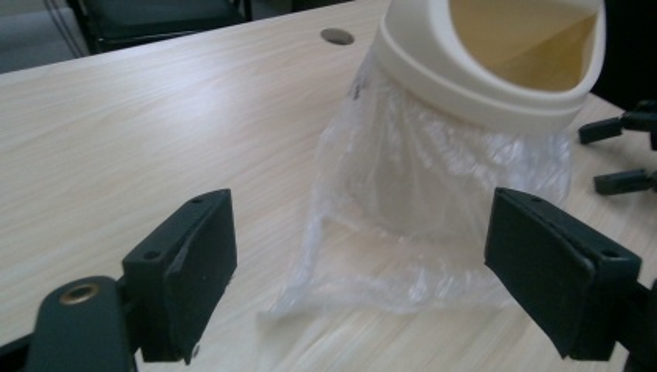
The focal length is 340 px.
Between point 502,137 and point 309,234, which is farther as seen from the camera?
point 309,234

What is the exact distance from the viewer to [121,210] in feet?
0.819

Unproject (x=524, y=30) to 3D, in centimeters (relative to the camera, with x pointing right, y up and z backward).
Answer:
(12.8, 10.2, -21.9)

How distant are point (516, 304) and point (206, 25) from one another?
0.982 metres

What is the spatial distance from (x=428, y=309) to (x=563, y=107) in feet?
0.501

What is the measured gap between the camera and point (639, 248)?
31.0 centimetres

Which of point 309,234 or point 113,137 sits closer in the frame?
point 309,234

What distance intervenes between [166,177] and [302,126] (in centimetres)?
13.7

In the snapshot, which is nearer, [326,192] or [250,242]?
[250,242]

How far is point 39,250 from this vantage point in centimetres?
22.1

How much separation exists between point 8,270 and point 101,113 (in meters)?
0.155

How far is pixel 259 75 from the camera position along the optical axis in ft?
1.275

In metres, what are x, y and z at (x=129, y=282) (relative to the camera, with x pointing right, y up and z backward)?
(-0.038, -0.018, -0.063)

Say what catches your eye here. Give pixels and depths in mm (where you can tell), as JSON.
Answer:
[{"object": "bag", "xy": [434, 192], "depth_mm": 204}, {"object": "bin", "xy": [495, 70]}]

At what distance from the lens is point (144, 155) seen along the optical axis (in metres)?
0.286

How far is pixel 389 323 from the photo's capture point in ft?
0.749

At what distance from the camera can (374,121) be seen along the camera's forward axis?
0.719 ft

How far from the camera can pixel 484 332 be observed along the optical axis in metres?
0.234
